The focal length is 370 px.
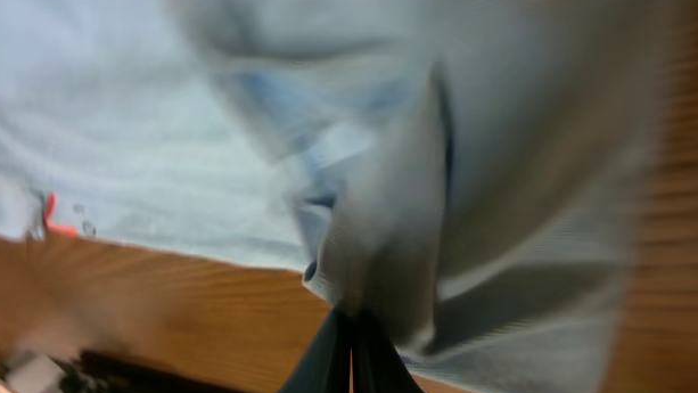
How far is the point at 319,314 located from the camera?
0.718 ft

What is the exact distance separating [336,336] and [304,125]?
88 millimetres

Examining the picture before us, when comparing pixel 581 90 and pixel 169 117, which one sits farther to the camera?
pixel 169 117

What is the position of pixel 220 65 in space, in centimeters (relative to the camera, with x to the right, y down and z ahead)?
(-4.9, -5.0, 13.9)

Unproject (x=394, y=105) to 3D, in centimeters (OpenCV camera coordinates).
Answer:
(1.5, -3.0, 12.3)

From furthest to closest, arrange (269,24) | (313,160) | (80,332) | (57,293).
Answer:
(80,332), (57,293), (313,160), (269,24)

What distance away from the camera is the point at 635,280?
12.5 cm

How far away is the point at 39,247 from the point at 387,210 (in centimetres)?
38.3

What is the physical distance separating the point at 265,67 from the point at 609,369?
18.3 cm

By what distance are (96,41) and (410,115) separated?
142 millimetres

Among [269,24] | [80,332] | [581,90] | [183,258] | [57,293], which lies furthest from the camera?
[80,332]

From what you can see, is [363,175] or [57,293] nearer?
[363,175]

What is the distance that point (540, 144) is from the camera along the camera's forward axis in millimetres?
112

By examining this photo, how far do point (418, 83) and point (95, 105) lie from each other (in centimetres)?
15.9

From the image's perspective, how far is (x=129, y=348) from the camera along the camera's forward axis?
0.429m

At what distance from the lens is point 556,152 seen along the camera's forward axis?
0.112m

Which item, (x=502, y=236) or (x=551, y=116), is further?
(x=502, y=236)

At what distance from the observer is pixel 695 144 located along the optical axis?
3.79 inches

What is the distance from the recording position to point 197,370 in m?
0.373

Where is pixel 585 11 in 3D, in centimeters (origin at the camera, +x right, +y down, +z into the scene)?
(5.8, -4.6, 9.0)

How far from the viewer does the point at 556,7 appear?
9.1cm

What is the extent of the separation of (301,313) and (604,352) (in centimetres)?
15.4

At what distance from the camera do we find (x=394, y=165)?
133 mm
